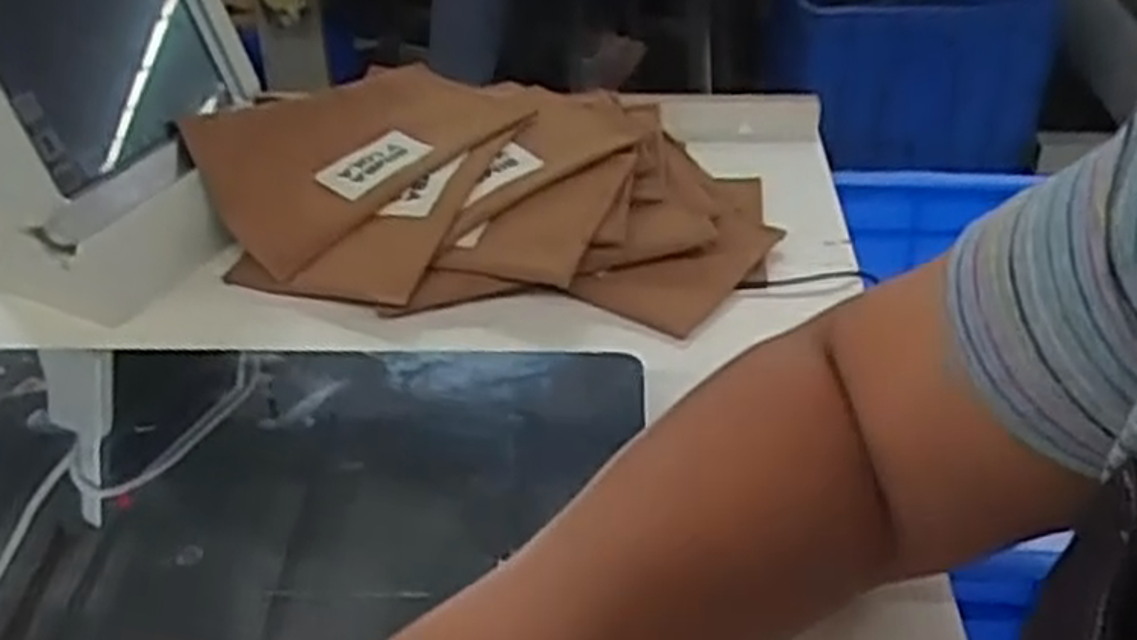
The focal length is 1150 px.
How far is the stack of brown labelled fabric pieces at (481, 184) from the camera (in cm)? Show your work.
Edge pixels: (206, 188), (780, 230)
True span ≈ 32.1 cm
Apparent span = √((780 - 206)² + (230 - 188)²) = 576 px
Distance from the camera = focal length × true span / apparent span = 1150 × 32.1 / 576 = 64.1 cm
